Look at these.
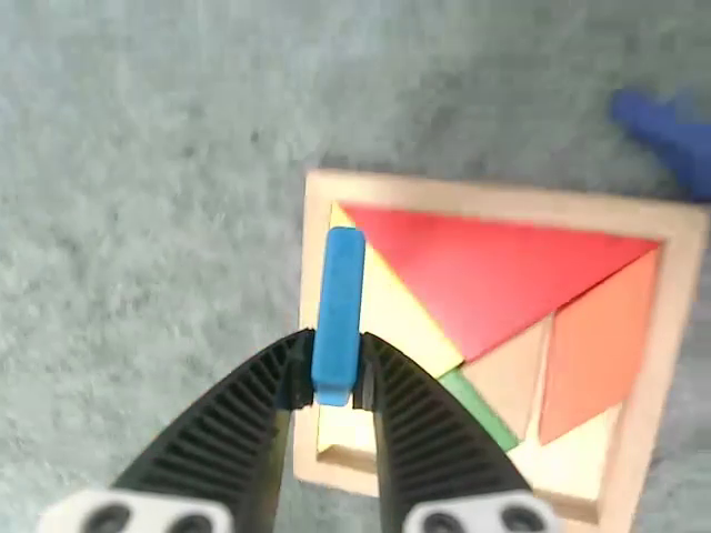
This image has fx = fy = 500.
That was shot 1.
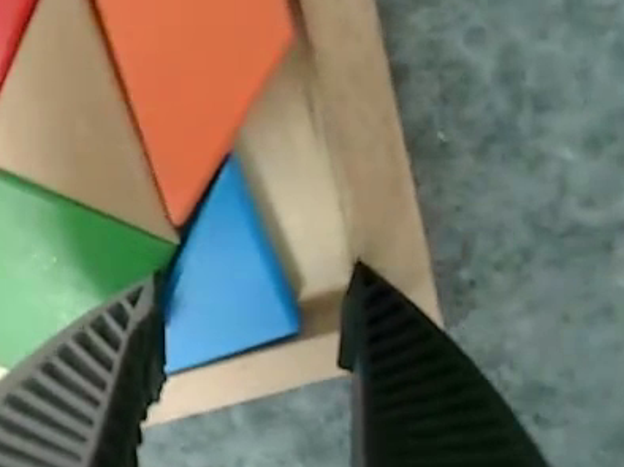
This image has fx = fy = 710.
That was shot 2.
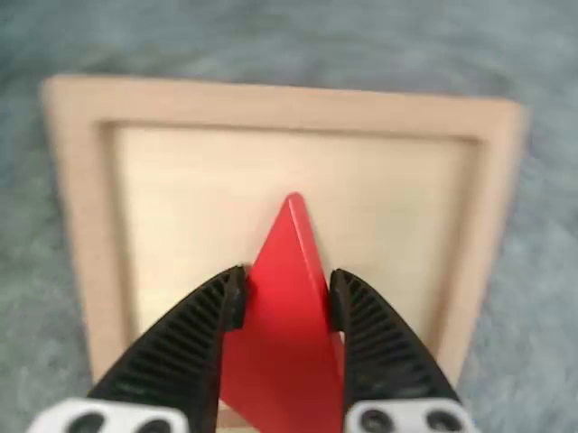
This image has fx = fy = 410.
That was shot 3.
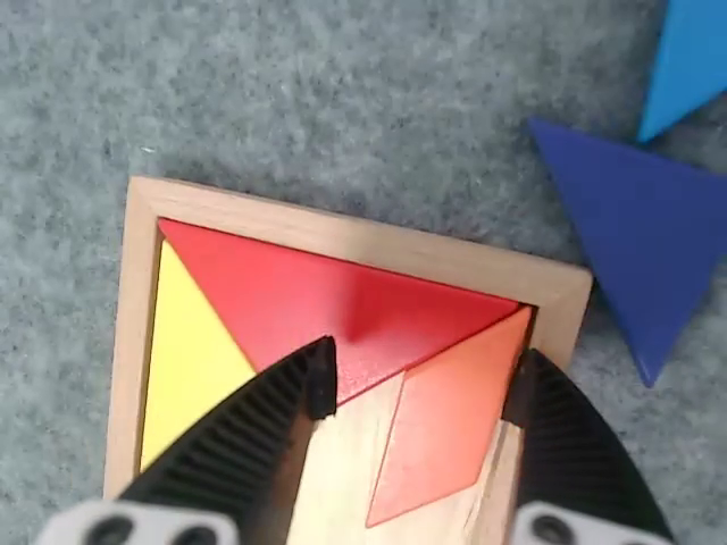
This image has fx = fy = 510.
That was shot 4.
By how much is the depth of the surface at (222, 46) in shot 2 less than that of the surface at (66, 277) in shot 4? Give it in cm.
6.5 cm
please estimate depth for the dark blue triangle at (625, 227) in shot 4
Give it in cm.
11.2 cm
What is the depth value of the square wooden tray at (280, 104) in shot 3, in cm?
11.3 cm
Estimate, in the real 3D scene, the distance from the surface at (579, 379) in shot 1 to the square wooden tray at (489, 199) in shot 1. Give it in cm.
6.6 cm
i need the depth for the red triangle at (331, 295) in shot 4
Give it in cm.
13.2 cm
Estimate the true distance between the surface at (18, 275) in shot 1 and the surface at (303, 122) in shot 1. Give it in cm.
15.8 cm
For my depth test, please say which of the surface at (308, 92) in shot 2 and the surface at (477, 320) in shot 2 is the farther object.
The surface at (477, 320) in shot 2
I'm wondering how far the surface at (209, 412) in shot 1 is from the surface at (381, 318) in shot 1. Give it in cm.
9.2 cm
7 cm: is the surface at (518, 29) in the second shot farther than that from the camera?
Yes
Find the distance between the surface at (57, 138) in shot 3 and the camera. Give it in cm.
10.5 cm
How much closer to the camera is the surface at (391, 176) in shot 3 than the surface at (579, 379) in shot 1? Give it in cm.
3.5 cm
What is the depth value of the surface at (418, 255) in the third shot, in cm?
14.1 cm
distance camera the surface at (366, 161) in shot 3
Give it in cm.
12.7 cm
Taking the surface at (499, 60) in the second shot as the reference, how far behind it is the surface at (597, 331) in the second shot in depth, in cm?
2.9 cm
